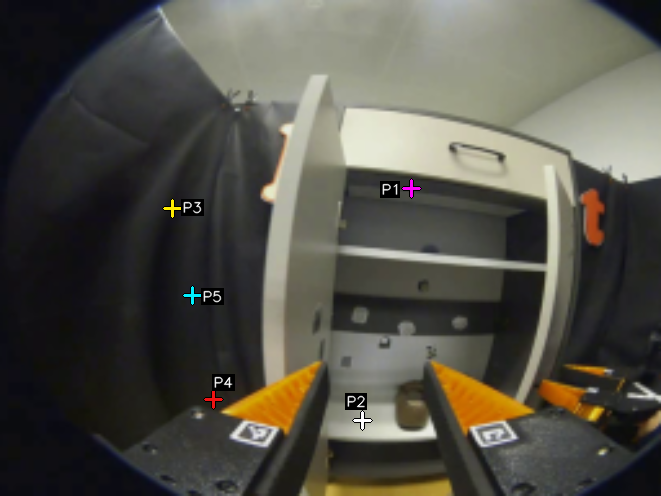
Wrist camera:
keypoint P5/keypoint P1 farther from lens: Keypoint P5
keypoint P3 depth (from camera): 548 millimeters
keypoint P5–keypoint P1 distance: 605 millimeters
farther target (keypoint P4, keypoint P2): Keypoint P4
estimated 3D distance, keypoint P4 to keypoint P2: 446 millimeters
